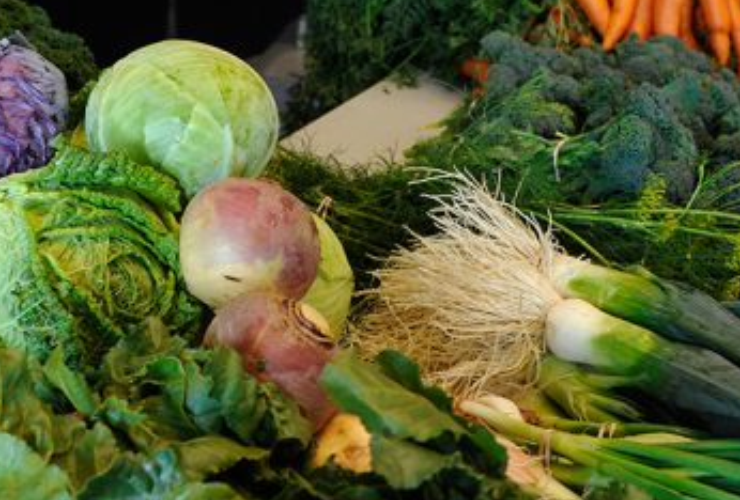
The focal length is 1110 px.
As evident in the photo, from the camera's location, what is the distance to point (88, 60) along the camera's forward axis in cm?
159

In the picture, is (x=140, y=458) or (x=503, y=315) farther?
(x=503, y=315)

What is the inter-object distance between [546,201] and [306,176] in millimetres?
344

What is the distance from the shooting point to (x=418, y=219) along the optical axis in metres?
1.60

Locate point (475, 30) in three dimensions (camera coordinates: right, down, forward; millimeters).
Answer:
(229, -484, 2495)

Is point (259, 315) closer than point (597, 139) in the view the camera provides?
Yes

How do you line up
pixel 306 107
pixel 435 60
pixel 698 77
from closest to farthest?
1. pixel 698 77
2. pixel 435 60
3. pixel 306 107

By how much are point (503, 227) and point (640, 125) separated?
10.7 inches

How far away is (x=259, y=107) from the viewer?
49.8 inches

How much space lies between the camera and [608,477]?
1.02 meters

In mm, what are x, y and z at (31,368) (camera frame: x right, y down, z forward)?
(-292, 103, 927)

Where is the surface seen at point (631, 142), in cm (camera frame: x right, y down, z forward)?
(34, -14, 153)

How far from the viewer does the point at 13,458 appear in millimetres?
812

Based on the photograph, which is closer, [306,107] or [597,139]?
[597,139]

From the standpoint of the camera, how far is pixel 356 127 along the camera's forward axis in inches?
88.5

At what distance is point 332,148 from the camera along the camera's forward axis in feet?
6.92

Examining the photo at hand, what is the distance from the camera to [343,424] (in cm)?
97

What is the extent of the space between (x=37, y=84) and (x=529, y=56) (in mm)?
827

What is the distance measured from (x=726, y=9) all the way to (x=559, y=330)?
5.08 ft

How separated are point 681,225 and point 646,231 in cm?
4

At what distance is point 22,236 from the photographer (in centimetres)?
106

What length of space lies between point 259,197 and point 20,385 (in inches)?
12.8

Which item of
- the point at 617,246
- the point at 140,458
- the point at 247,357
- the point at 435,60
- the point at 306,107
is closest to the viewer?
the point at 140,458
